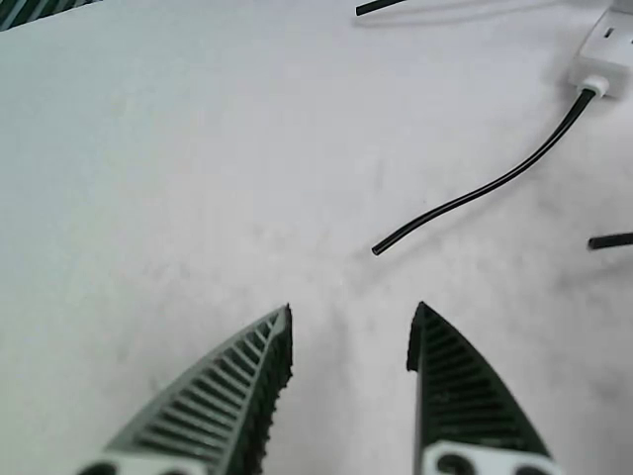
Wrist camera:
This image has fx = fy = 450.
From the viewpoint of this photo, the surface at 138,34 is 28.2 centimetres away.
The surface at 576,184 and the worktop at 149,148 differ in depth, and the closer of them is the surface at 576,184.
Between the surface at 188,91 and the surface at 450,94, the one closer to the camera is the surface at 450,94.
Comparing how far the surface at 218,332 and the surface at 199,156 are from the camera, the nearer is the surface at 218,332.
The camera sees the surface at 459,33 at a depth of 21.4 centimetres.
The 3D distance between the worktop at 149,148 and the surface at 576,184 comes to 19.6 centimetres.
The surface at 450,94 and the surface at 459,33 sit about 3.7 centimetres from each other.
